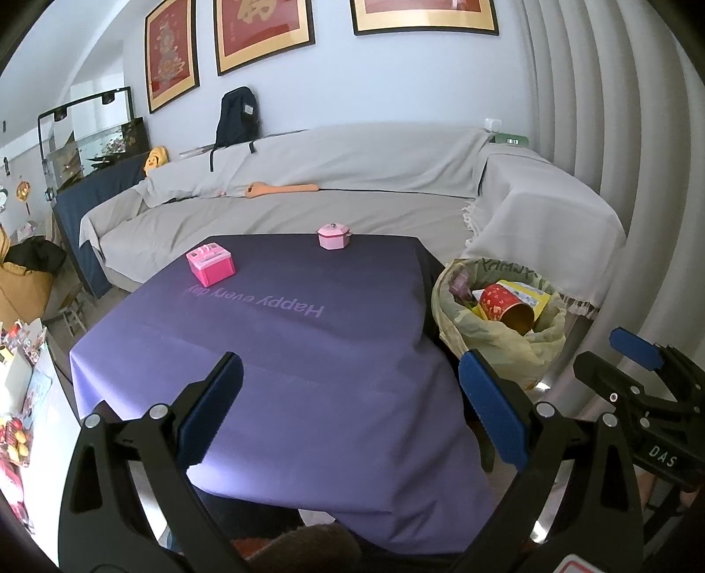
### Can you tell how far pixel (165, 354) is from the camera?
Depth: 12.3 inches.

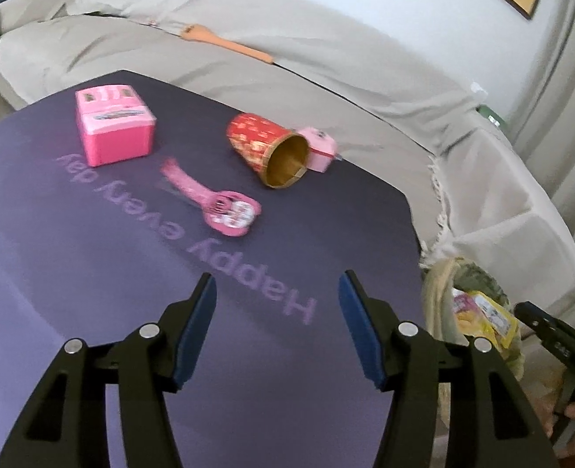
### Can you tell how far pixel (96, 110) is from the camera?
Depth: 8.0 inches.

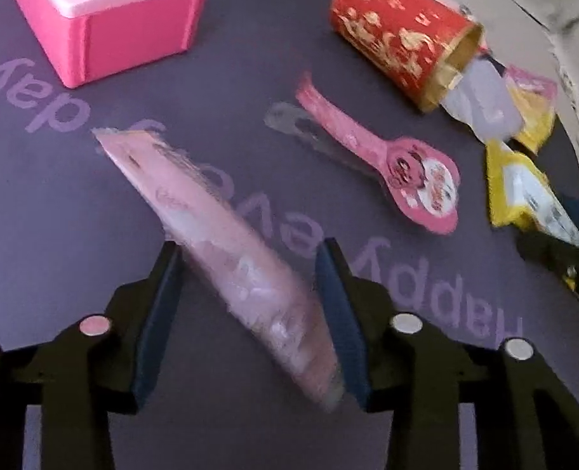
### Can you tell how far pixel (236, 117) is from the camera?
Depth: 6.7 inches.

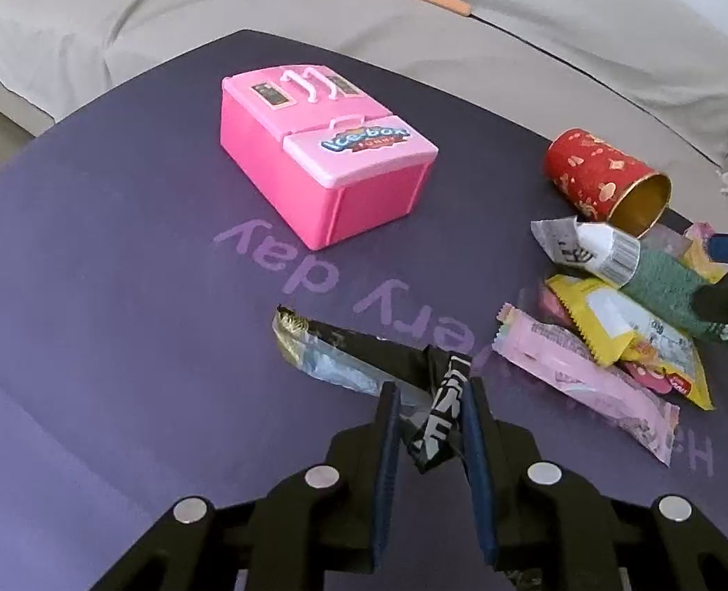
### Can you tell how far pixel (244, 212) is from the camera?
Depth: 8.2 inches.

